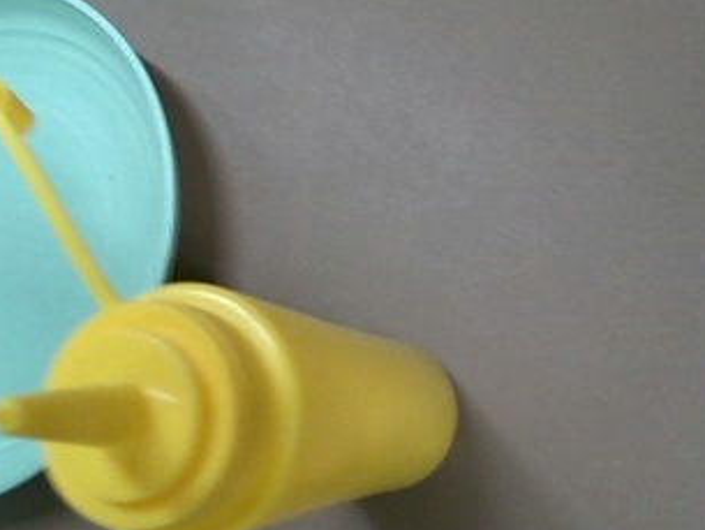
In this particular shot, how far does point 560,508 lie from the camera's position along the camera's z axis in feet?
0.865

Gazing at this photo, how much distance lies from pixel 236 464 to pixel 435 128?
0.549ft

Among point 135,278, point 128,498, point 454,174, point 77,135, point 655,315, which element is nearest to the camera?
point 128,498

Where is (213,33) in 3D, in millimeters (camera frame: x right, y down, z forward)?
(-51, -86, 332)

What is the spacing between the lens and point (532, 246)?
28.0 cm

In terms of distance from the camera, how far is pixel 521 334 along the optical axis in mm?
277

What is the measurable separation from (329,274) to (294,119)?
58mm

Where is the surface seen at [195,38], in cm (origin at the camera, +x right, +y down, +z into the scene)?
(-5.9, -8.5, 33.4)

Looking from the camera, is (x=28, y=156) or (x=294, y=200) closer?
(x=294, y=200)

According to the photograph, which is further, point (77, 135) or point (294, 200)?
point (77, 135)

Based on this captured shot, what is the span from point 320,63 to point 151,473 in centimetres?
19.6

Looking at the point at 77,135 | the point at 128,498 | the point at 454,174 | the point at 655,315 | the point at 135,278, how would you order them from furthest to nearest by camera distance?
1. the point at 77,135
2. the point at 135,278
3. the point at 454,174
4. the point at 655,315
5. the point at 128,498

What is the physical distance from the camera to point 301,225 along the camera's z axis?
30.7 cm

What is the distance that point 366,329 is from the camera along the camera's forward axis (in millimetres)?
293

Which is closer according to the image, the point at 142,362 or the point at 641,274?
the point at 142,362

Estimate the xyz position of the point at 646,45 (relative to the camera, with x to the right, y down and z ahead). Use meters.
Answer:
(0.093, -0.070, 0.280)

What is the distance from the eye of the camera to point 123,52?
0.313 m

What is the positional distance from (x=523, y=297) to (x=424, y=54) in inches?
3.55

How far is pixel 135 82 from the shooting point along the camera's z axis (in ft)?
1.050

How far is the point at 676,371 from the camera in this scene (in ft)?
0.854

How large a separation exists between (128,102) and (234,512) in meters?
0.202

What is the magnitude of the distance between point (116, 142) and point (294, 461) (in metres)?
0.195

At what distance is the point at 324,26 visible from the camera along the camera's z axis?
317mm
